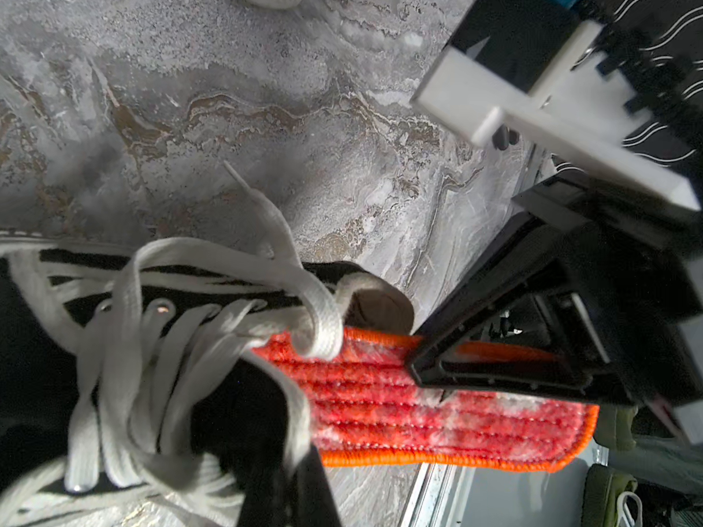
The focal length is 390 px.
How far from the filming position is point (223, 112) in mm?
207

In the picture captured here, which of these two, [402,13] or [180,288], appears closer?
[180,288]

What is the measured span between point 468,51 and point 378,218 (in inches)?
6.69

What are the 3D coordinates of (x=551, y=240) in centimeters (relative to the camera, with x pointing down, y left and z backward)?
(-0.9, -7.5, -16.3)

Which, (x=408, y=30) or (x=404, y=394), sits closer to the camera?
(x=404, y=394)

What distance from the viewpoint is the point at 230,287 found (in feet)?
0.462

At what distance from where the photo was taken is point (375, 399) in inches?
7.29

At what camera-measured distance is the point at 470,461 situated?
0.663 ft

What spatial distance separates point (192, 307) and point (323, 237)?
142 mm

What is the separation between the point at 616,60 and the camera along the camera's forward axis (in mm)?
154

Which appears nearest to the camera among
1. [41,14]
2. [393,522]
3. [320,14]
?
[41,14]

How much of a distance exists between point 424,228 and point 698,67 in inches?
16.20

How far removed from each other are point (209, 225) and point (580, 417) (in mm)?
203

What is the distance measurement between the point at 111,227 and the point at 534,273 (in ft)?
0.603

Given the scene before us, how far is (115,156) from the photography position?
0.536 ft

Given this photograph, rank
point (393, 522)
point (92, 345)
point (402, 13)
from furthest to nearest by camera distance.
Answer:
point (402, 13), point (393, 522), point (92, 345)

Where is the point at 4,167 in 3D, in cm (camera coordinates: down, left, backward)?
(-3.5, 13.7, -13.2)

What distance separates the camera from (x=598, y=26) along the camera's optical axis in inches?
5.74

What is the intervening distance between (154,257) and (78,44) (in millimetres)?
102

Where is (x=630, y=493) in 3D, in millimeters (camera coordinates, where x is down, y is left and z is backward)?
(326, -414, -679)

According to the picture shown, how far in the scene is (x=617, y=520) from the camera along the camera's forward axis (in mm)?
649

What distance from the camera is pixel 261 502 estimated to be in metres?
0.073
